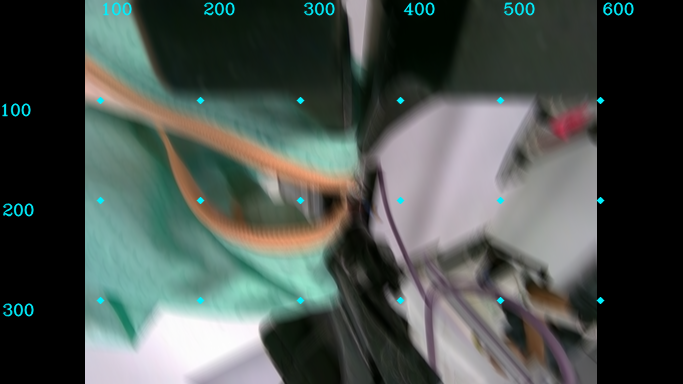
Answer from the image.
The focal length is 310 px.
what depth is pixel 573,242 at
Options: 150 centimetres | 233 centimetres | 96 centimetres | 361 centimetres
233 centimetres
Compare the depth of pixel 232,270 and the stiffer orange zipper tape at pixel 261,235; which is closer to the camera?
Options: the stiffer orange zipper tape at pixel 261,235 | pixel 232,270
the stiffer orange zipper tape at pixel 261,235
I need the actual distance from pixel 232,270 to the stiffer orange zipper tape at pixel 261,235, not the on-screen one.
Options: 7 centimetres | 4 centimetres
4 centimetres
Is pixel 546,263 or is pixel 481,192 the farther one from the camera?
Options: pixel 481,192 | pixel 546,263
pixel 546,263
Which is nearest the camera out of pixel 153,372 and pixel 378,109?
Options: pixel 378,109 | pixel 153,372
pixel 378,109
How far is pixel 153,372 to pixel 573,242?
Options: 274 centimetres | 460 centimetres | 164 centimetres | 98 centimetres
274 centimetres
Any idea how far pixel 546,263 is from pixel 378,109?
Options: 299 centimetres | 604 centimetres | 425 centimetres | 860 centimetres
299 centimetres
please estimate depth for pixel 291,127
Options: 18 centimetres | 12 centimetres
12 centimetres
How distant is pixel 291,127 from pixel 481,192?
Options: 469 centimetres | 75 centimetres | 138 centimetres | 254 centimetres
75 centimetres
